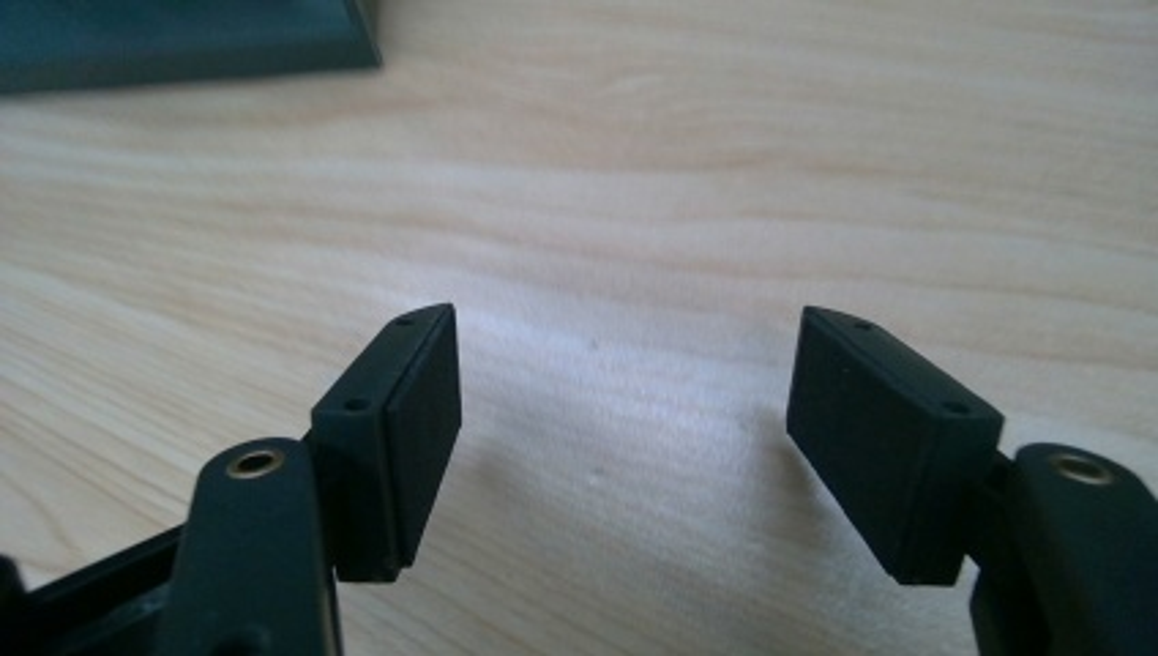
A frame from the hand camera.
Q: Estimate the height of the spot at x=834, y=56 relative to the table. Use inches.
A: 0.0 inches.
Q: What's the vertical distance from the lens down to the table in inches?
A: 4.4 inches.
